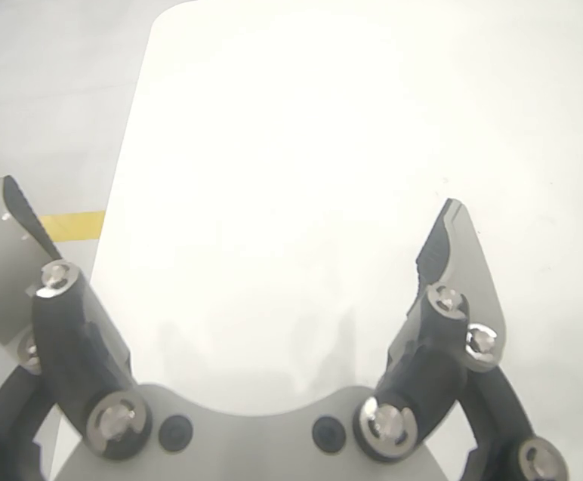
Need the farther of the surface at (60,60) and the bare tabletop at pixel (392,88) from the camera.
The surface at (60,60)
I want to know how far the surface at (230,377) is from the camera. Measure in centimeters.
26.0 centimeters
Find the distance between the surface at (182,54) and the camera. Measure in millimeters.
421 millimeters
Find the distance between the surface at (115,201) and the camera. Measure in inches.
13.0 inches
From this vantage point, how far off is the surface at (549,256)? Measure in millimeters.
278 millimeters
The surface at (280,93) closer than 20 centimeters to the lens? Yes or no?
No
